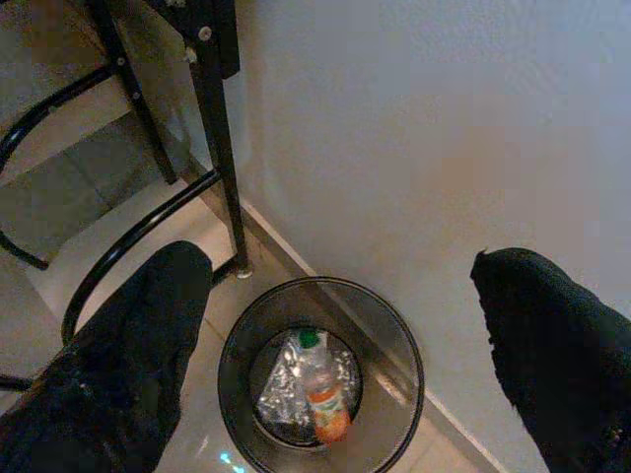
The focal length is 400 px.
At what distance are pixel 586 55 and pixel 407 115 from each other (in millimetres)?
126

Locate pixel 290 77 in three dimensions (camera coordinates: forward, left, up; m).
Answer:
(0.383, 0.026, 0.149)

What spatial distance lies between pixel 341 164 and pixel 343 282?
0.20 m

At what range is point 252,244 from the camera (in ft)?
2.65

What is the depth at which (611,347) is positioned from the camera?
62 mm

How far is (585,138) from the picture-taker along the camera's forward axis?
20.6 cm

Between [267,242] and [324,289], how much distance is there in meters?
0.19

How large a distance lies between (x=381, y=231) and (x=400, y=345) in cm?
21.1

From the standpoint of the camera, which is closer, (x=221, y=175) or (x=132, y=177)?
(x=221, y=175)

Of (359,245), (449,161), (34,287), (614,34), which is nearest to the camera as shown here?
(614,34)

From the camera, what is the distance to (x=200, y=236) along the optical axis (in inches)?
30.43

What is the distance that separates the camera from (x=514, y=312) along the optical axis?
0.09 metres

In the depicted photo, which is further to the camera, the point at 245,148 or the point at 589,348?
the point at 245,148

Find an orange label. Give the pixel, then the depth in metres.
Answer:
(324, 399), 0.651 metres

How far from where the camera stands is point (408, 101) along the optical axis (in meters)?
0.29

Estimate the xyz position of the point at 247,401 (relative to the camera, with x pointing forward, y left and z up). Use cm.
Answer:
(62.8, 10.9, -26.8)

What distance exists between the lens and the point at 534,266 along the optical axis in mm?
82

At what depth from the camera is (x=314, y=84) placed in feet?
1.19
